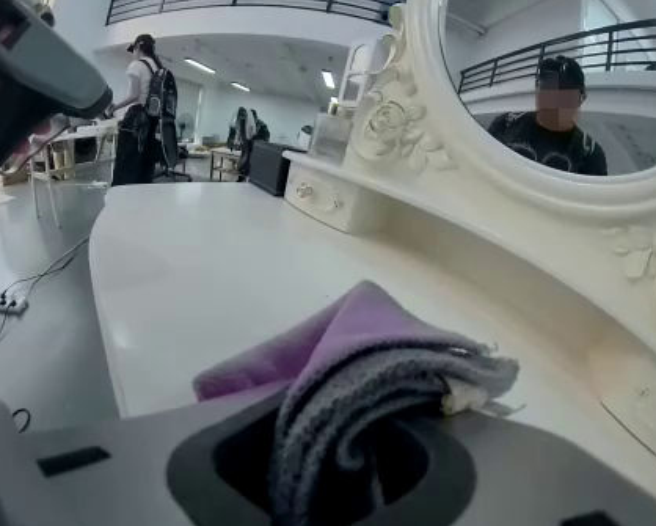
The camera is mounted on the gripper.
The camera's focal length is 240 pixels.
7 centimeters — is the spot at (112, 272) closer than that to the camera?
1: Yes 2: No
2
camera to the cloth near (360, 365) distance pls
1: 7.1 centimeters 2: 3.6 centimeters
1
Give me the range from the camera to the tabletop near (200, 269).
1: 19.6 centimeters 2: 33.1 centimeters 3: 11.6 centimeters
1
